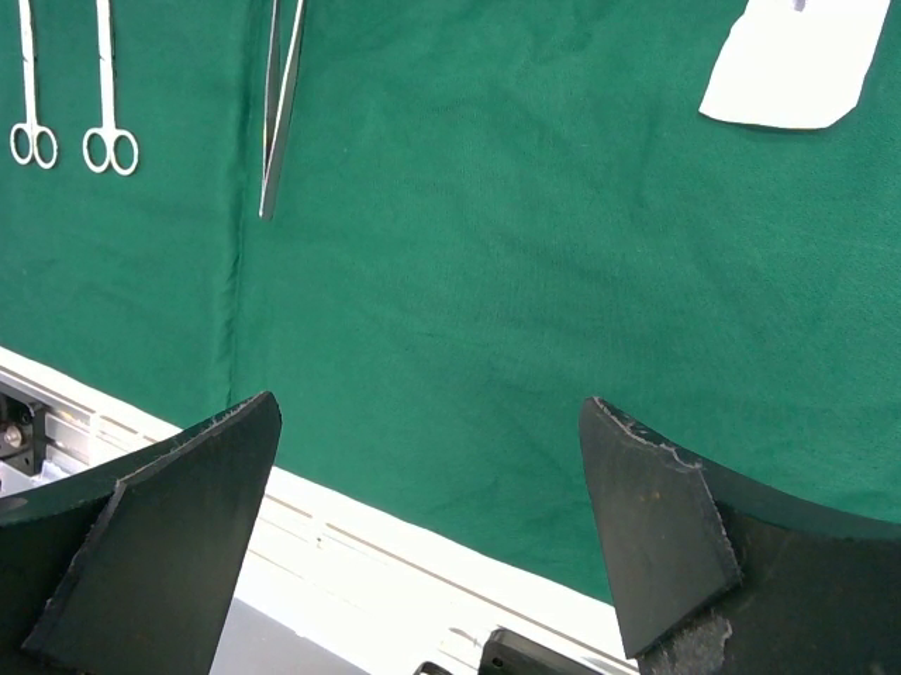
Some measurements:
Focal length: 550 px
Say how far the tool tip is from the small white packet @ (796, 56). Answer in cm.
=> 19.5
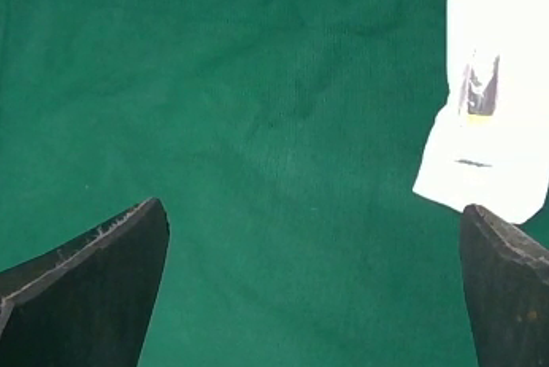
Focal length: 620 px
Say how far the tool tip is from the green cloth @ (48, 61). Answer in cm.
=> 23.7
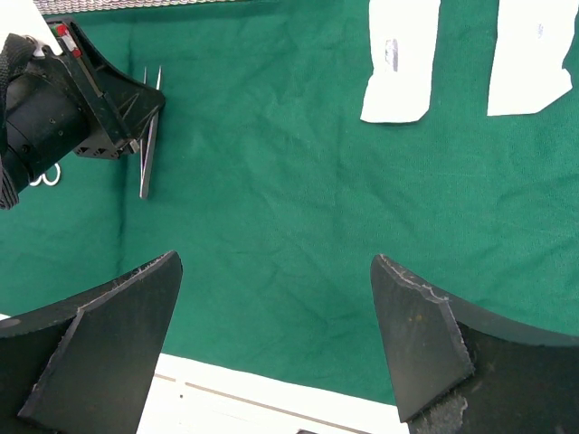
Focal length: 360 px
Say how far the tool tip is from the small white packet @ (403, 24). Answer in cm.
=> 23.7
